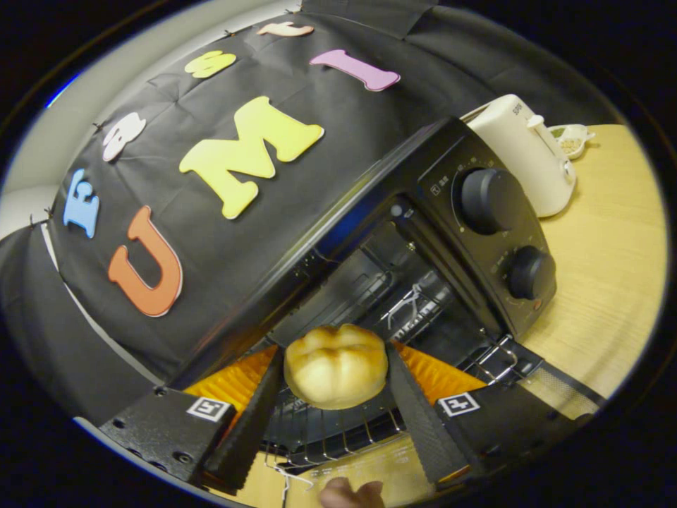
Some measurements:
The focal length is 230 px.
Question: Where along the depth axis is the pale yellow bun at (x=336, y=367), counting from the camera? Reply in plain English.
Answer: That's 4.3 inches.

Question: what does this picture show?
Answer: a fisheye view of a gripper holding a bread roll at the open front of a black toaster oven.

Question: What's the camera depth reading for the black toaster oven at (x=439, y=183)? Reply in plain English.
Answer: The depth is 3.6 inches.

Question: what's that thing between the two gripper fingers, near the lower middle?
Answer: it's a light golden bread roll.

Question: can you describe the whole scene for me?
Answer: a gripper is holding a bread roll in front of an open black toaster oven on a light wooden table. a white appliance that looks like a toaster sits beside the oven, and colorful letters are stuck on a black cloth behind it. part of someone's fingers shows at the bottom.

